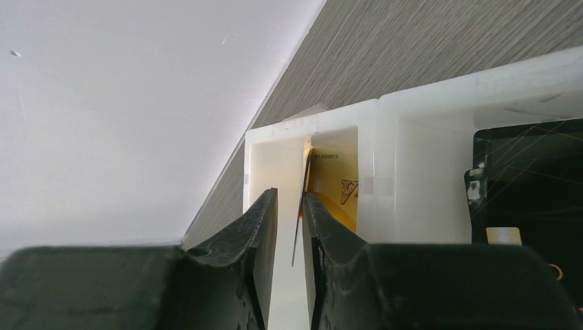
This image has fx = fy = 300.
Tell me if point (243, 126) is farther away than point (223, 16).
Yes.

Tell me if point (319, 71) is farther away than point (167, 192).
No.

Tell me if point (205, 32) is farther away than point (20, 205).
No.

Range to point (134, 41)?
0.273 meters.

how far apart point (319, 71) and point (167, 192)
0.357 meters.

Find the real distance, not the image one, between point (20, 205) and point (205, 32).
0.386 meters.

If you stretched a string from point (243, 126) straight to point (223, 16), how long would it be?
0.168 meters.

